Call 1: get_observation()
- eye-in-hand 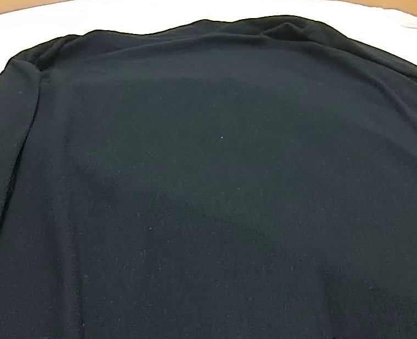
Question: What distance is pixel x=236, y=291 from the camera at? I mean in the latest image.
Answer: 0.158 m

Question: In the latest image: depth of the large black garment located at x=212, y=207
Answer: 0.205 m

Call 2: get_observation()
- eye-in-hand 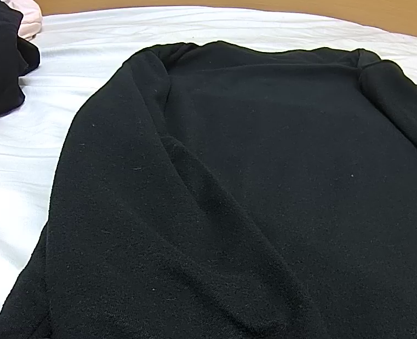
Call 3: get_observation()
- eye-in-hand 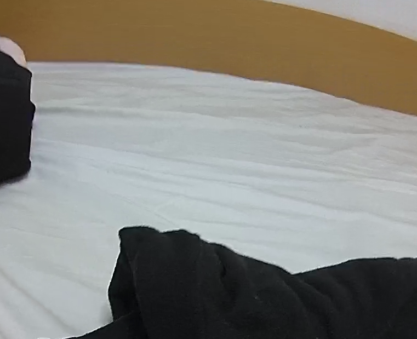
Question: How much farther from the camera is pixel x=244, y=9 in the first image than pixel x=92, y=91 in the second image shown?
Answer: 0.328 m

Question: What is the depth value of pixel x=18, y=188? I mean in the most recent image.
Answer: 0.350 m

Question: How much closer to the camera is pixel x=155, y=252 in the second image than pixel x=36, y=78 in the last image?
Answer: 0.576 m

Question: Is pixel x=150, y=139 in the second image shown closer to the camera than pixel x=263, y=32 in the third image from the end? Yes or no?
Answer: yes

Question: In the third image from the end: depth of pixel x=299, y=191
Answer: 0.217 m

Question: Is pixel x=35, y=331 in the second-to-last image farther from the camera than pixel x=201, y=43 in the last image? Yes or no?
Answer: no

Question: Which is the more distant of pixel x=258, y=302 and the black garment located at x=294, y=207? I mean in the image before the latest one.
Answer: the black garment located at x=294, y=207

